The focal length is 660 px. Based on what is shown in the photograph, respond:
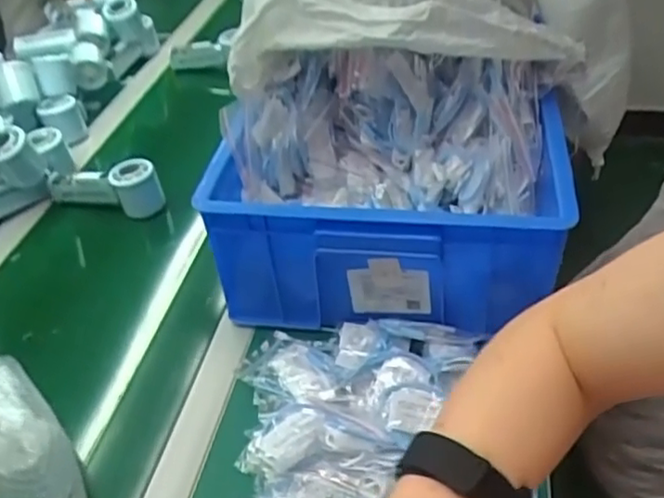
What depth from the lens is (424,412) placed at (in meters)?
0.542

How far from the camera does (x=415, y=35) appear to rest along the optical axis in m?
0.634

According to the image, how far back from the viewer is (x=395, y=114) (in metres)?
0.740

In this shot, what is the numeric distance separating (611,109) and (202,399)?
68.4 cm

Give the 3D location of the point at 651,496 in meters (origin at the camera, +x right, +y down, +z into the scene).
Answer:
(0.607, 0.470, 1.229)

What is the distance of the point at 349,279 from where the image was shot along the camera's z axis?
0.641 m

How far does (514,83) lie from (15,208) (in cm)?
64.8

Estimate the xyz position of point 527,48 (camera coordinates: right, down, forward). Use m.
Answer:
(0.200, -0.204, 0.663)

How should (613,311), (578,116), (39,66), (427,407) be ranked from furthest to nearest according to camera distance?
1. (39,66)
2. (578,116)
3. (427,407)
4. (613,311)

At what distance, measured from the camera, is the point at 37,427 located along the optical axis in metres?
0.551

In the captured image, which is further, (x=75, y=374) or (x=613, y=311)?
(x=75, y=374)

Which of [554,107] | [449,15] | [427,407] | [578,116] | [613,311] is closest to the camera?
[613,311]

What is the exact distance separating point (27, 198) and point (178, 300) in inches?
13.86

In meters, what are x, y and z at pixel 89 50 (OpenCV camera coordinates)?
(-0.376, -0.308, 1.035)

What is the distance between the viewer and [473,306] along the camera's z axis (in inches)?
26.54

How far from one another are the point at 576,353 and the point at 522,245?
0.866 ft

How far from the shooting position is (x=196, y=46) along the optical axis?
112.2 cm

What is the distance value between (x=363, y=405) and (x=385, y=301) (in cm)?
11.3

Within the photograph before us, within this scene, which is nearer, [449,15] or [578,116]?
[449,15]

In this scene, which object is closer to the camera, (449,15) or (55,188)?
(449,15)

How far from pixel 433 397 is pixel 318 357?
0.456ft

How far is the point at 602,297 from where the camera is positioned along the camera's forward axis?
0.316 metres

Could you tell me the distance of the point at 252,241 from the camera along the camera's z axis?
0.620m
